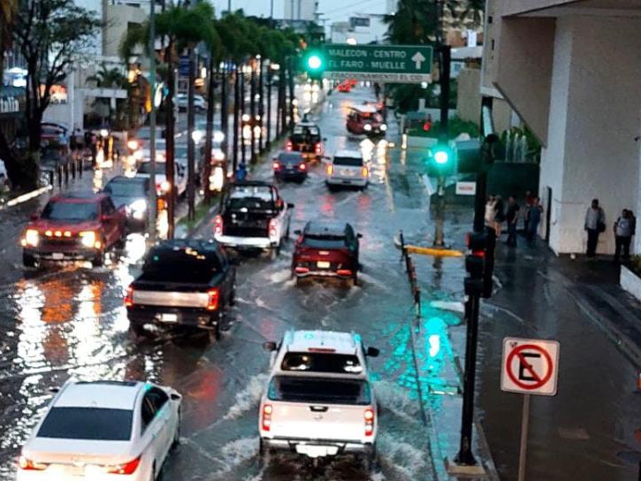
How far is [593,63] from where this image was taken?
32208 mm

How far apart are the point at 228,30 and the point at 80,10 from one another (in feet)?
47.6

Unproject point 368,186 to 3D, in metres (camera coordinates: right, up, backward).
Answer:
(2.11, 2.40, -51.96)

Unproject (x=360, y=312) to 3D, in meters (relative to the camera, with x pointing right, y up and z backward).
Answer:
(0.85, -1.55, -25.26)

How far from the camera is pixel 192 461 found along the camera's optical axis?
49.1 feet

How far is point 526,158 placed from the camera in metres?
48.0

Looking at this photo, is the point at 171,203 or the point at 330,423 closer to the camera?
the point at 330,423

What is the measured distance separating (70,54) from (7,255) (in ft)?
97.9

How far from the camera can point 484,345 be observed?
22.1 m

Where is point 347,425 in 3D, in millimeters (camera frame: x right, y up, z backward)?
(319, -2229, -14176)

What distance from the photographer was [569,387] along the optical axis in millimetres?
19029

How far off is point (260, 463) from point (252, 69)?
57.3 metres

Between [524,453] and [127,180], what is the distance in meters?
27.4

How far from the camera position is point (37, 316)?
932 inches

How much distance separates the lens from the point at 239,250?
3260cm

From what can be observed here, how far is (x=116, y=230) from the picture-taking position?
103 feet

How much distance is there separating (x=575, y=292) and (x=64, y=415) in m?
17.2

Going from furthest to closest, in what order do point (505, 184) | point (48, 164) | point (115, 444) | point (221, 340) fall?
point (48, 164), point (505, 184), point (221, 340), point (115, 444)

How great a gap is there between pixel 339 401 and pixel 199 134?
2350 inches

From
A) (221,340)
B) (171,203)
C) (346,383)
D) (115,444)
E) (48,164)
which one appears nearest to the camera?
(115,444)

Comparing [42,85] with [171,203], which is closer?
[171,203]

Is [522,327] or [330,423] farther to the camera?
[522,327]

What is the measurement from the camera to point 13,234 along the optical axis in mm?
34965
